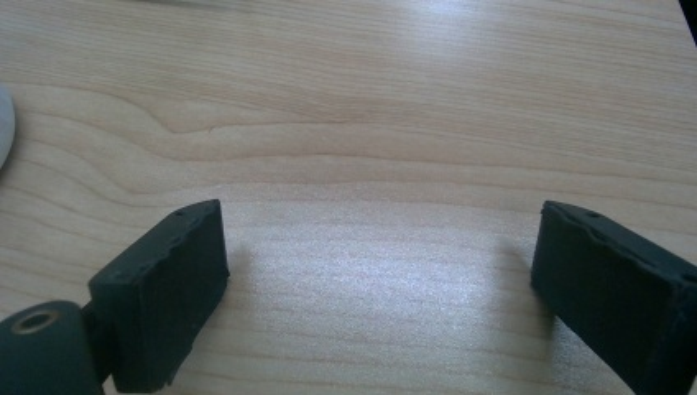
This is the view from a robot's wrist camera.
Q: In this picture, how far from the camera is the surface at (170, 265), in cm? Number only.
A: 6.5
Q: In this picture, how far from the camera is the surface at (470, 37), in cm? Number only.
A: 14.7
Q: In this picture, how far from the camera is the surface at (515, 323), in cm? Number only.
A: 9.7
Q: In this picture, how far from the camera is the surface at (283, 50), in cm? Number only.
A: 14.3
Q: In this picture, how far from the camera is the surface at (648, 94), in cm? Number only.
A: 13.3
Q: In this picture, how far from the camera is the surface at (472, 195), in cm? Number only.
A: 11.4
